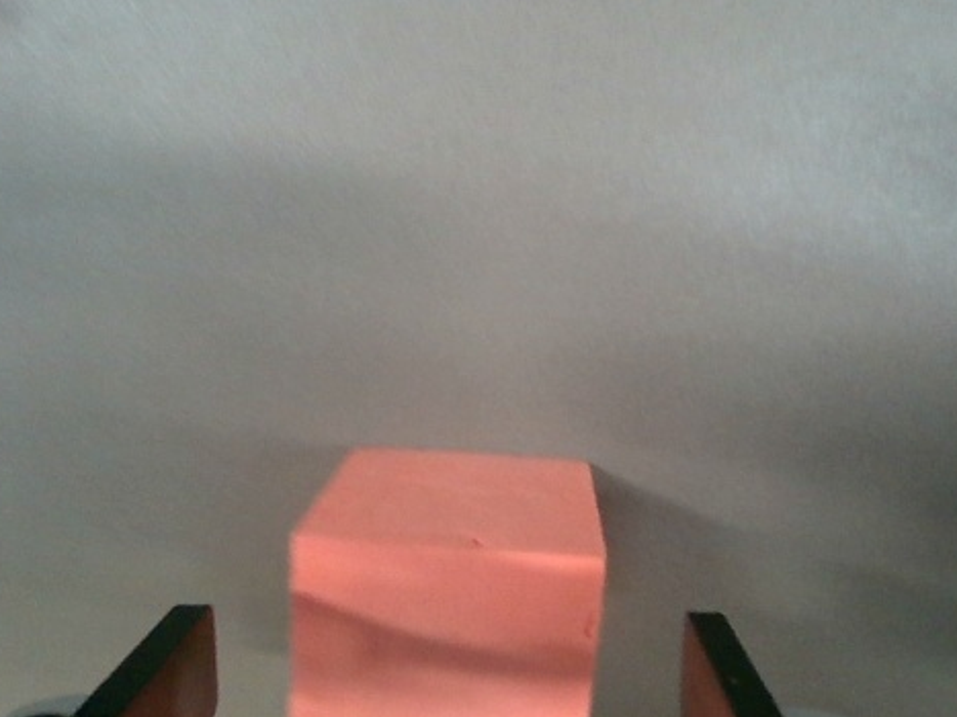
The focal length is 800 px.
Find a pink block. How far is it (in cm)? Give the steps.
Position in the image: (445, 572)
Endpoints: (294, 621), (597, 641)
Apparent size = sqrt((597 - 294)^2 + (641 - 621)^2) = 304 px
Actual size: about 5.8 cm
Distance from the camera = focal length * actual size / apparent size = 800 * 5.8 / 304 = 15.3 cm
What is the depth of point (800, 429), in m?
0.203
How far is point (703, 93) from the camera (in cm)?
18.8
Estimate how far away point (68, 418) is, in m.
0.211
